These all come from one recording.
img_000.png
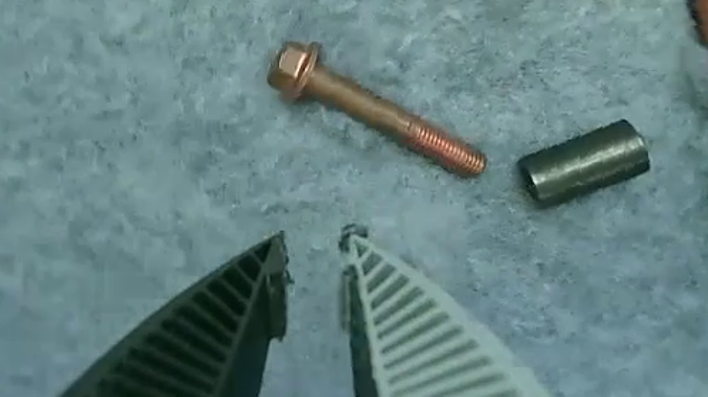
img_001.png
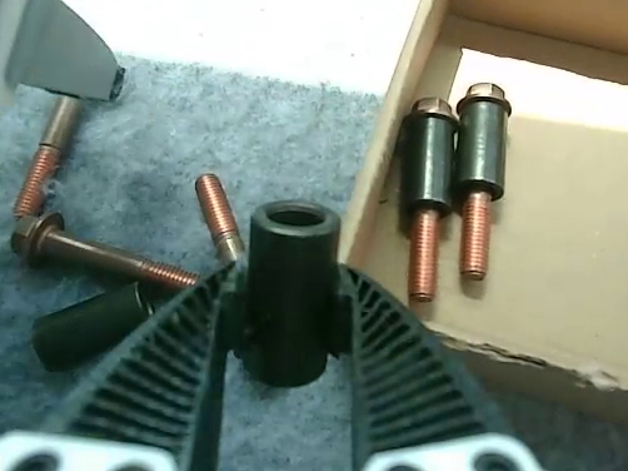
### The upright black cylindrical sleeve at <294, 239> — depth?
About 10.7 centimetres

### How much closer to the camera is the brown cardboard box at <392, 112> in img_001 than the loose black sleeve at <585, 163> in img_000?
2.9 centimetres

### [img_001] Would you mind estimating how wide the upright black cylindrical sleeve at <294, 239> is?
About 1.9 centimetres

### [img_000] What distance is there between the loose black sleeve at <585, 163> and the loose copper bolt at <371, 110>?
About 6.8 centimetres

